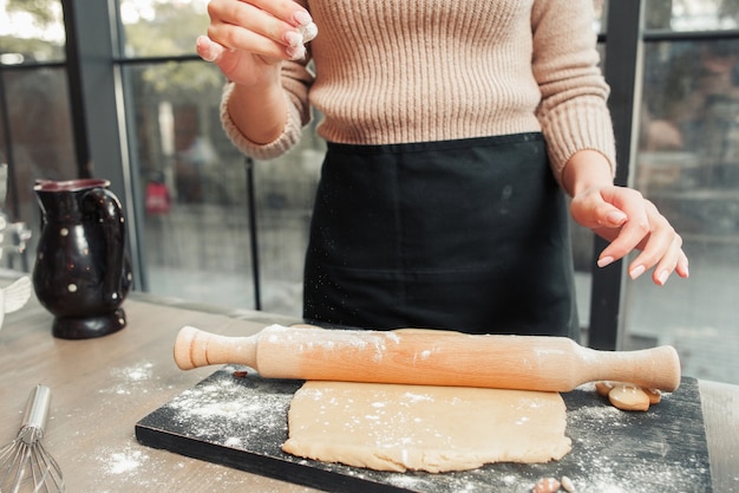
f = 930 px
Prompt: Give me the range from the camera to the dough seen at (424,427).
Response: Depth: 80.9 cm.

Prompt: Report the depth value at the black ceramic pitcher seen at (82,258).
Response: Approximately 104.9 cm.

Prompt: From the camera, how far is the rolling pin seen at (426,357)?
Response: It's about 86.9 cm away.

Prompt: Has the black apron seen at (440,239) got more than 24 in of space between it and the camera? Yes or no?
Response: yes

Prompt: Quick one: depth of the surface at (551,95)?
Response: The depth is 115.2 cm.

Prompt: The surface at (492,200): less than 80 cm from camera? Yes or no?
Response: no

